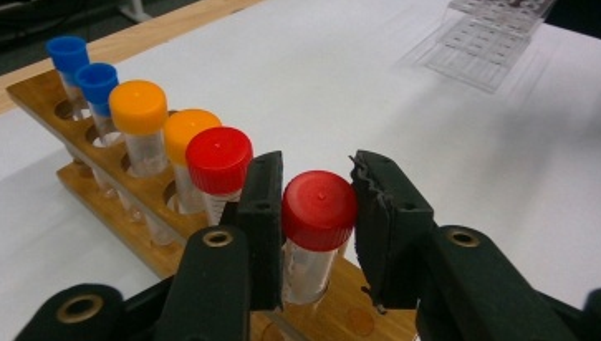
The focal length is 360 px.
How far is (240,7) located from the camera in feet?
1.750

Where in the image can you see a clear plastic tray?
(495, 22)

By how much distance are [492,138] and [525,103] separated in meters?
0.083

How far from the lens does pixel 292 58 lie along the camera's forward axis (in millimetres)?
407

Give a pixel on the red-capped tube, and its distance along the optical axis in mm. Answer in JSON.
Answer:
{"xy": [315, 220], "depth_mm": 85}

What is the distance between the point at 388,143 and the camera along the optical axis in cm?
32.1

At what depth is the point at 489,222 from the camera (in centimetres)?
27.0

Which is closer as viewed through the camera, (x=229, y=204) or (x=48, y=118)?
(x=229, y=204)

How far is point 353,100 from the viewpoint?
1.185 feet

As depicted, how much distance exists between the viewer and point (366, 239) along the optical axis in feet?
0.284

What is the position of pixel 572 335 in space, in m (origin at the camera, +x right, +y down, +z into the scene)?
(0.036, 0.022, 0.049)

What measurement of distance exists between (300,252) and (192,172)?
3.6cm

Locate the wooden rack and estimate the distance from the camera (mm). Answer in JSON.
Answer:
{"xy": [100, 149], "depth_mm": 169}

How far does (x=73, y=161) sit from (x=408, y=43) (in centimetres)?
39.0

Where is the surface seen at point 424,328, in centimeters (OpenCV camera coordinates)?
(2.5, 3.2, 7.3)

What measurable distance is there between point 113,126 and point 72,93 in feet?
0.114

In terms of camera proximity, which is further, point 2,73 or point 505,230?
point 2,73

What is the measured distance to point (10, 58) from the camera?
4.692ft

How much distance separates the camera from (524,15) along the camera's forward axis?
368 mm

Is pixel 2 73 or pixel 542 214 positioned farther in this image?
pixel 2 73
